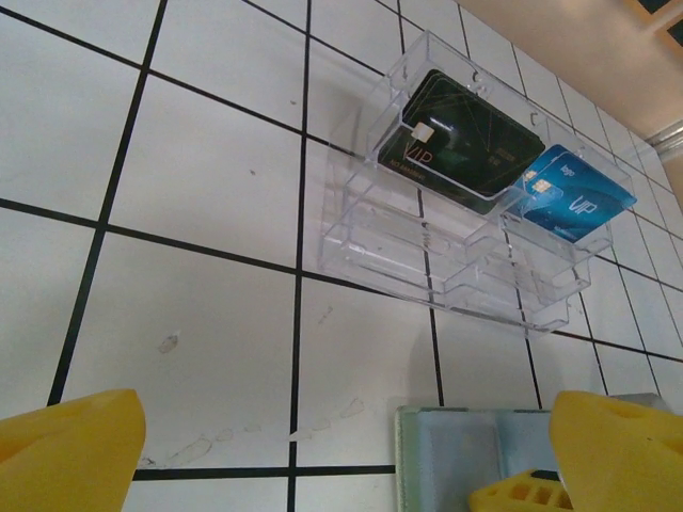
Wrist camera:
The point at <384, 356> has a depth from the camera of 0.25 m.
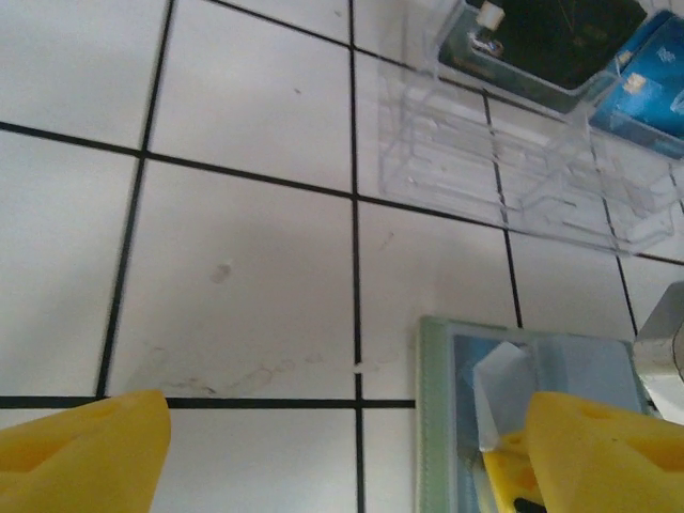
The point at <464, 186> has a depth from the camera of 0.25 m.
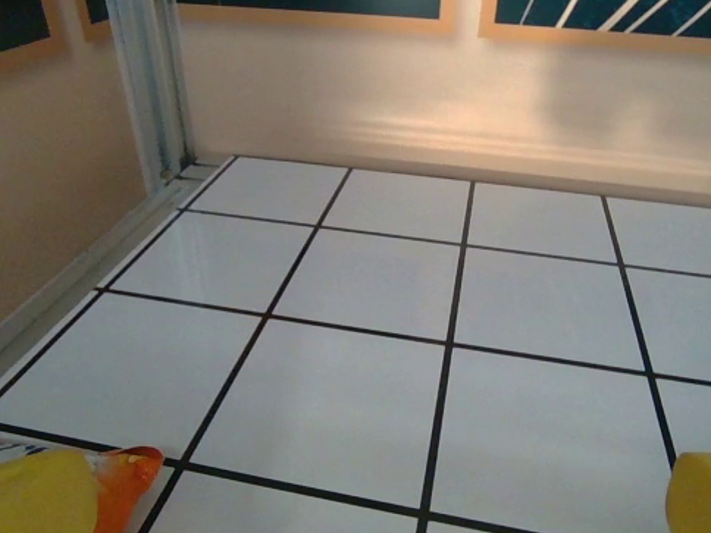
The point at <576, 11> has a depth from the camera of 0.41 m.
